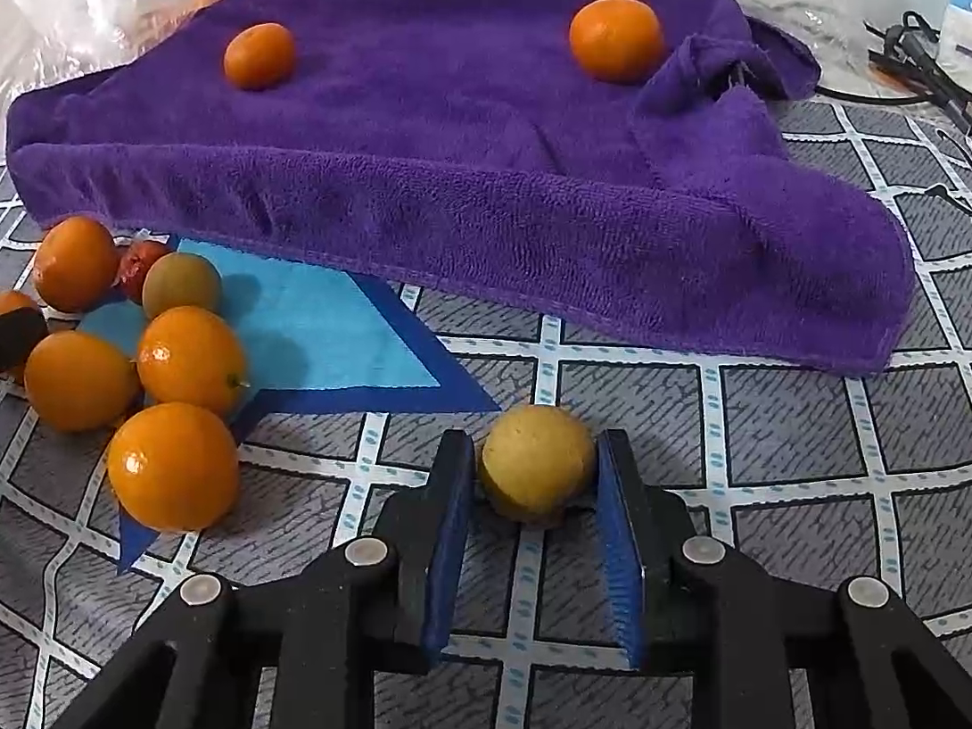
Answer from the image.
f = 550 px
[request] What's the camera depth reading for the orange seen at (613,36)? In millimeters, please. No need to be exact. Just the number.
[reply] 212
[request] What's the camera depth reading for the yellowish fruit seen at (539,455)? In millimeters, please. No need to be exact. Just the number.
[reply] 107
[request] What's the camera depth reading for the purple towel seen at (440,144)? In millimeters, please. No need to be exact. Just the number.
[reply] 200
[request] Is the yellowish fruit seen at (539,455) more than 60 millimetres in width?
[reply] no
